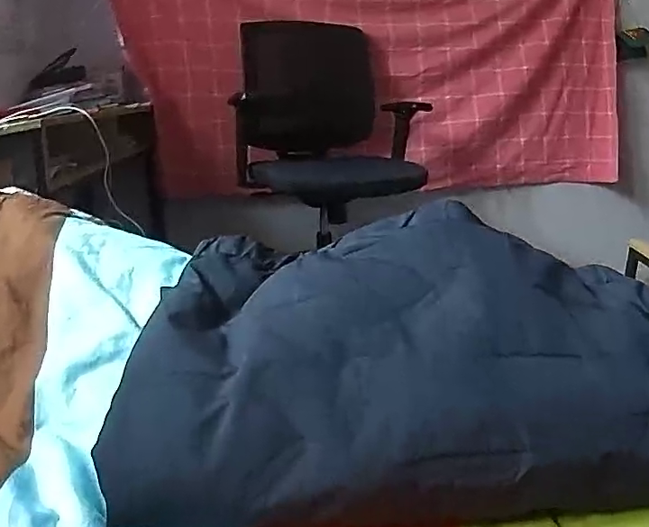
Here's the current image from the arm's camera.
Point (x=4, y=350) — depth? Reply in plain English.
The distance from the camera to point (x=4, y=350) is 1.7 feet.
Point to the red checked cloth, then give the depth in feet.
(x=486, y=59), 6.4 feet
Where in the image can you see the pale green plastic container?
I'd need a view that shows the pale green plastic container, and this one doesn't.
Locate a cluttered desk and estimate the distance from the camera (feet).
(x=30, y=135), 3.0 feet
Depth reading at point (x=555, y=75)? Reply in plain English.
Seen from the camera, point (x=555, y=75) lies at a depth of 6.6 feet.
